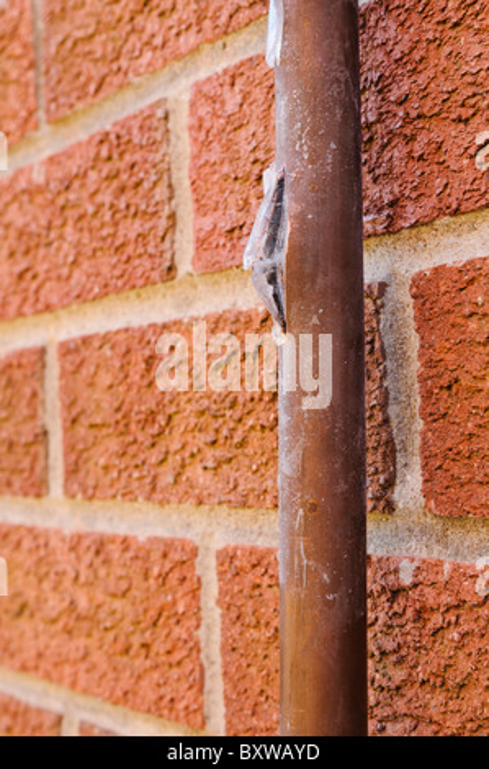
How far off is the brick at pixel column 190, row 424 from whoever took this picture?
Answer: Estimated at 42.1 centimeters.
